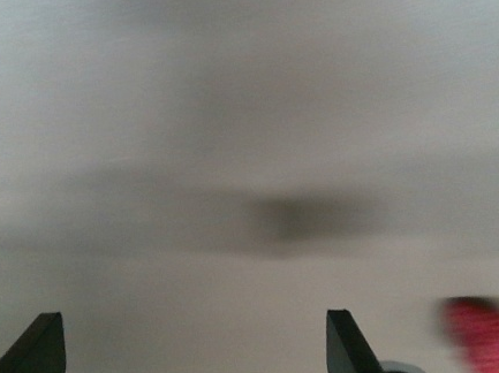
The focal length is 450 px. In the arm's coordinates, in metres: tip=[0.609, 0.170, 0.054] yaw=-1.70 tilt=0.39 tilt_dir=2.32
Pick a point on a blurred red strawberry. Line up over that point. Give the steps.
Blurred red strawberry: at (490, 339)
Spot straight below the gripper: (235, 223)
Error right in the picture ≈ 0.119 m
Error up in the picture ≈ -0.032 m
Picture right, in the arm's axes = (cos(yaw), sin(yaw)) = (cos(-1.70), sin(-1.70)) = (-0.129, -0.992)
Picture up, in the arm's axes = (-sin(yaw), cos(yaw)) = (0.992, -0.129)
Move = error right × picture right + error up × picture up = 0.119 × (-0.129, -0.992) + (-0.032) × (0.992, -0.129) = (-0.047, -0.114) m
Goal = tip + move = (0.609, 0.170) + (-0.047, -0.114) = (0.562, 0.056) m
Length of the move = √((-0.047)² + (-0.114)²) = 0.123 m
Lined up before the move (within 0.02 m)? 0.123 ≥ 0.02, so no
